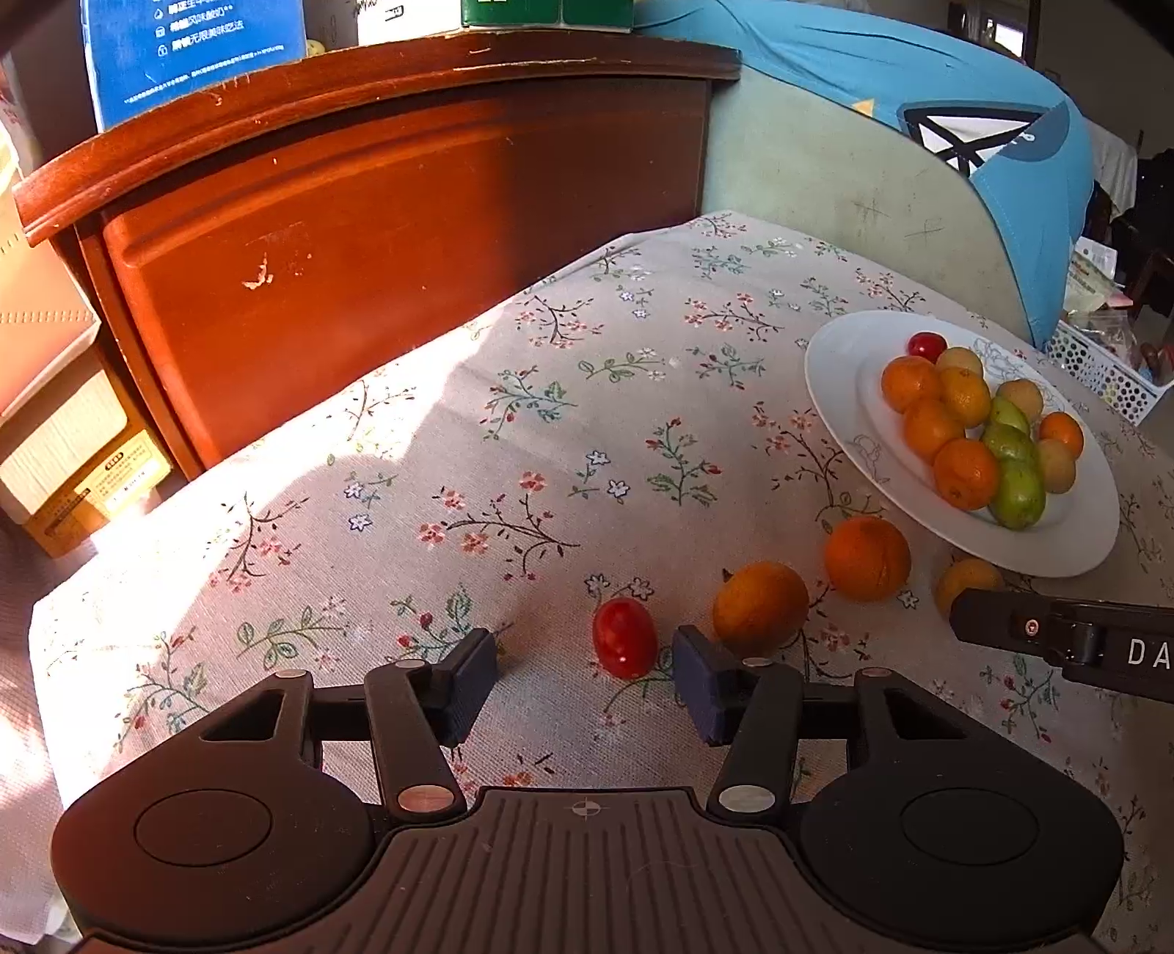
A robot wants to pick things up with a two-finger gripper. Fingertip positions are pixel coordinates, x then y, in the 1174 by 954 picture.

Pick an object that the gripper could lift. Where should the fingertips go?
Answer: [[558, 644], [687, 645]]

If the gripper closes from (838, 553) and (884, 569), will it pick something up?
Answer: No

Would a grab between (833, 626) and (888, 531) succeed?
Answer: Yes

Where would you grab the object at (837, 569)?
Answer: [[801, 531], [917, 613]]

